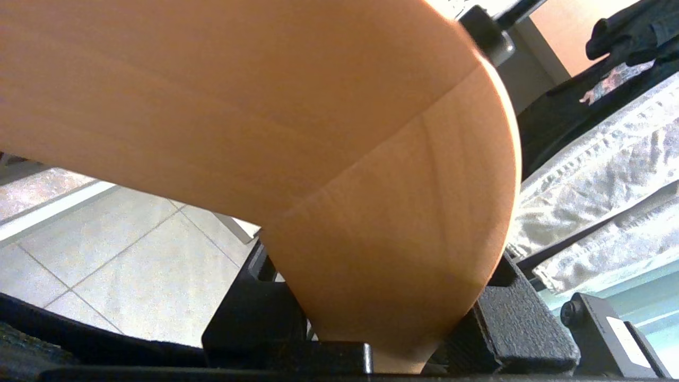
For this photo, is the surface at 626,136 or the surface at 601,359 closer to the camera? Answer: the surface at 601,359
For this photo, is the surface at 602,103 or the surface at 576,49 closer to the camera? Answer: the surface at 602,103
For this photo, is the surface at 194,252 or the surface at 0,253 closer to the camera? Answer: the surface at 0,253
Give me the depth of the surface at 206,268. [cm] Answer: 170.2 centimeters
